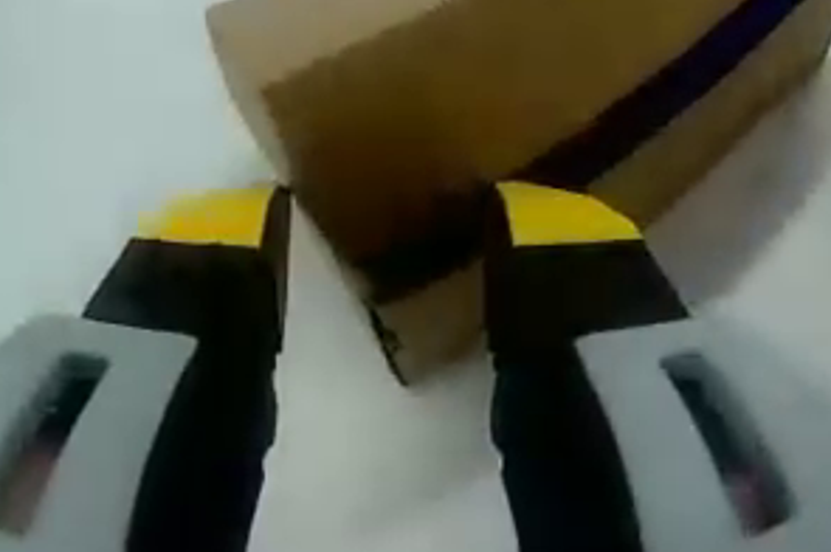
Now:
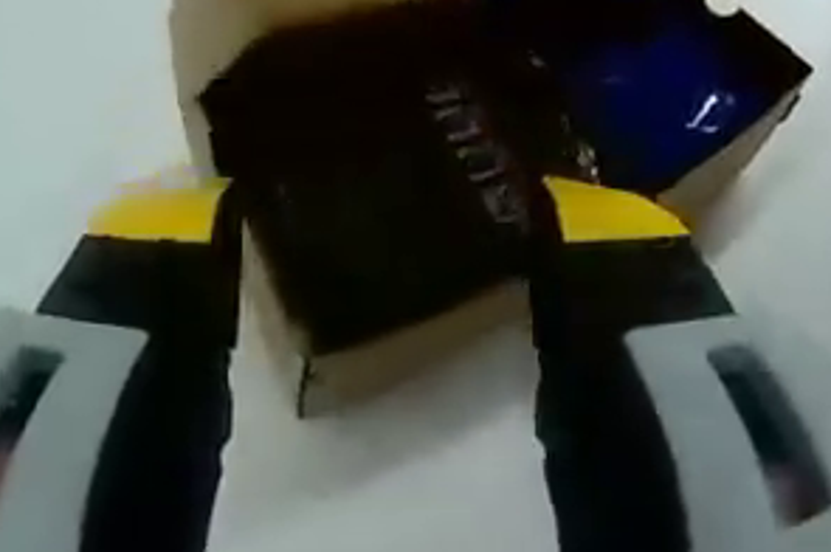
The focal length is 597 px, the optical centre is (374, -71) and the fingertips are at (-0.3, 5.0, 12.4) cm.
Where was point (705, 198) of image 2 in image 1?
[790, 77]
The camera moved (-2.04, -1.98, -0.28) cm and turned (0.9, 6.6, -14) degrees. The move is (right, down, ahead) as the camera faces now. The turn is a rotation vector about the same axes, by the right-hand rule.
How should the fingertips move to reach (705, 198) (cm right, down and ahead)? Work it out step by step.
Same point in image 1: (790, 77)
Lens distortion: too large to triangulate
Depth by eye ≈ 26.9 cm
Right of the camera ≈ 18.4 cm
Down from the camera ≈ 15.0 cm
Offset = (right, down, depth) - fingertips = (18.4, 15.0, 26.9) - (-0.3, 5.0, 12.4) = (18.7, 10.0, 14.5) cm
Would the fingertips close on that exact spot? no
